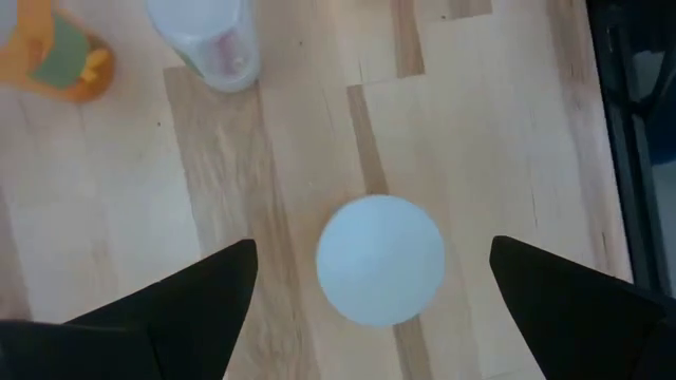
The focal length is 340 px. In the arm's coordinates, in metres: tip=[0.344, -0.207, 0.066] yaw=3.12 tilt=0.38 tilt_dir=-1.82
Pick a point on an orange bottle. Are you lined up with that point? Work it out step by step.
Orange bottle: at (57, 59)
Spot straight below the gripper: (369, 249)
Error right in the image ~ -0.122 m
Error up in the image ~ 0.073 m
Image right, in the arm's axes = (cos(yaw), sin(yaw)) = (cos(3.12), sin(3.12)) = (-1.000, 0.022)
Image up, in the arm's axes = (-sin(yaw), cos(yaw)) = (-0.022, -1.000)
Move = error right * image right + error up * image up = -0.122 * (-1.000, 0.022) + 0.073 * (-0.022, -1.000) = (0.120, -0.076) m
Goal = tip + move = (0.344, -0.207) + (0.120, -0.076) = (0.464, -0.283) m
Length of the move = sqrt(0.120**2 + (-0.076)**2) = 0.142 m
Lined up (within 0.02 m)? 0.142 >= 0.02, so no
